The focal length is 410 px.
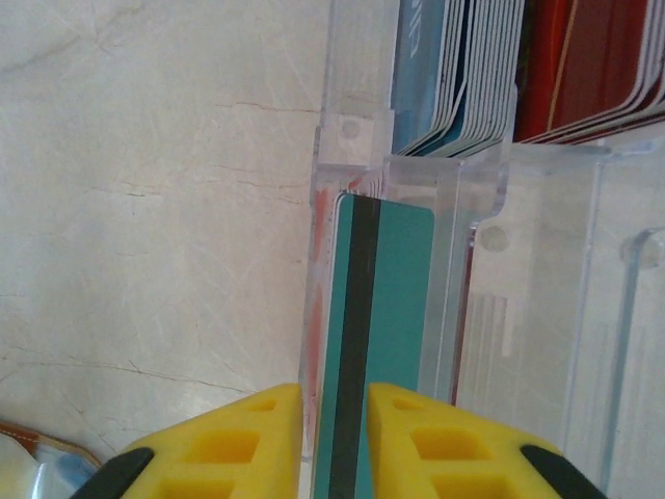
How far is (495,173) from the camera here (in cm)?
14.6

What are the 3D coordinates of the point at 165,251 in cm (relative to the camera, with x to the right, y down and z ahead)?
(-7.1, 0.0, 18.0)

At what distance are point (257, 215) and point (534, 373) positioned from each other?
12.3 centimetres

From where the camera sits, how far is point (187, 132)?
174 millimetres

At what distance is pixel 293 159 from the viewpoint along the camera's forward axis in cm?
16.5

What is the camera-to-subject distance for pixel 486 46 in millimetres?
77

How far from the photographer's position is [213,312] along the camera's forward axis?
0.18m

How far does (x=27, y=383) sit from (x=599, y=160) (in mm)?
268

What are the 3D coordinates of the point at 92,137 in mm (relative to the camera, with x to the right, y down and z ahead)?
(-107, -52, 184)

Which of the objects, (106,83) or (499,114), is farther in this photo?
(106,83)

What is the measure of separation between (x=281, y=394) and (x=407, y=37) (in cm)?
9.2

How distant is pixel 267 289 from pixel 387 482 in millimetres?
113

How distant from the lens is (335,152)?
16.2 centimetres

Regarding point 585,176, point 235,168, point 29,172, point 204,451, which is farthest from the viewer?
point 29,172

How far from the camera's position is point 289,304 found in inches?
6.65

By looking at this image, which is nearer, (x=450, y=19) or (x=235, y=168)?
(x=450, y=19)

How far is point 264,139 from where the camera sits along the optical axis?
0.550ft

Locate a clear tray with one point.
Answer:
[551, 313]
